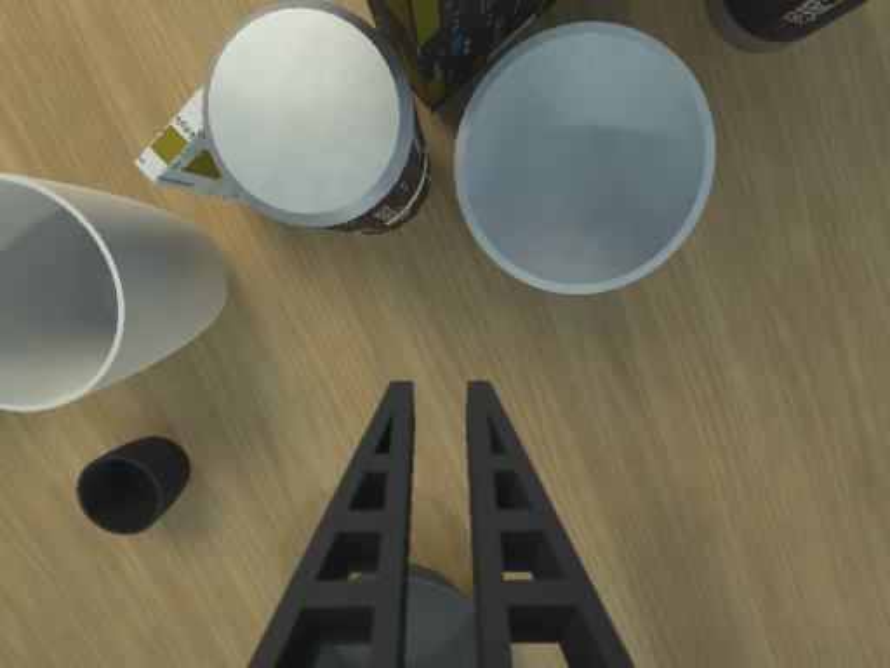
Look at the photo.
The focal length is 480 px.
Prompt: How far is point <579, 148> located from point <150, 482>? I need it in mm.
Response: around 323 millimeters

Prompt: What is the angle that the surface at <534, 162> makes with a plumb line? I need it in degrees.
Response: around 90 deg

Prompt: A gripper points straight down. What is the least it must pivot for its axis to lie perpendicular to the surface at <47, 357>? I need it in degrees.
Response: around 87 deg

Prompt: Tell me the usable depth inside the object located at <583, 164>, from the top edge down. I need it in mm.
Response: around 54 millimeters

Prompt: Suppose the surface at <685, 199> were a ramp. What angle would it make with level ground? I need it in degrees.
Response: around 74 deg

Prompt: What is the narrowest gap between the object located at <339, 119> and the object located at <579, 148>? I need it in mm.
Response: around 12 millimeters

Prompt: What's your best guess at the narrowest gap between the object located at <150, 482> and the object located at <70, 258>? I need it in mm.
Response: around 53 millimeters

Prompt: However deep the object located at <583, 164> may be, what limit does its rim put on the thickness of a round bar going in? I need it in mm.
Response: around 103 millimeters

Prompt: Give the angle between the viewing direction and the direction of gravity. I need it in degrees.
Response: around 11 deg

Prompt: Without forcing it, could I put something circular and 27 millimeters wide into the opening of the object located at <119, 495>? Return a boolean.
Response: true

